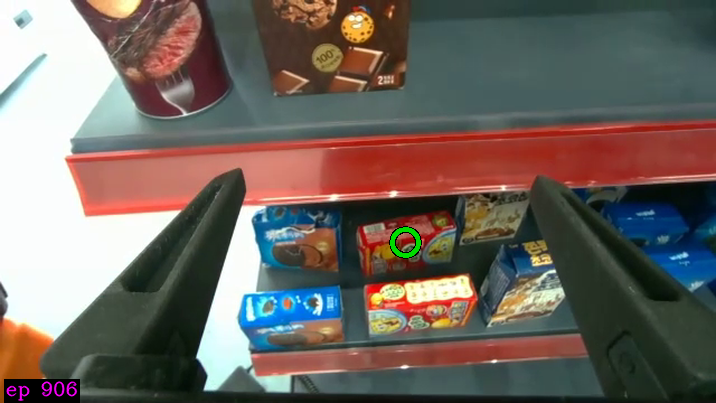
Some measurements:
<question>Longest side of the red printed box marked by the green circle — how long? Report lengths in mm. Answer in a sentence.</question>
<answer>Measured end to end, the red printed box marked by the green circle is approximately 150 mm.</answer>
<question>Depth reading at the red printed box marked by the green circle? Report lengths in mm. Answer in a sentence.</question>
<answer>The depth of the red printed box marked by the green circle is 567 mm.</answer>
